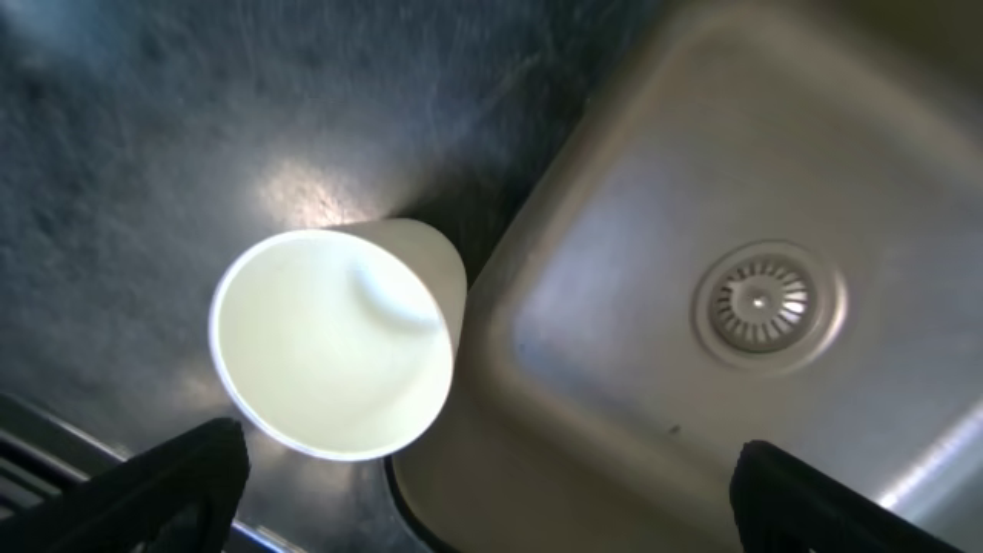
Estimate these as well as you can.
From the viewpoint of someone facing the lens, which side is the white cup on when compared to the round drain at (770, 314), left or right?
A: right
B: left
A

From the camera's view, would pushing the round drain on its right side make it slide toward the white cup?
A: yes
B: no
A

For a time-of-flight sensor at the lens, would the round drain or the white cup return its echo later? Select the white cup or the round drain.
A: the white cup
B: the round drain
B

If someone said the white cup is farther from the camera than the round drain, would they be wrong or right?
A: wrong
B: right
A

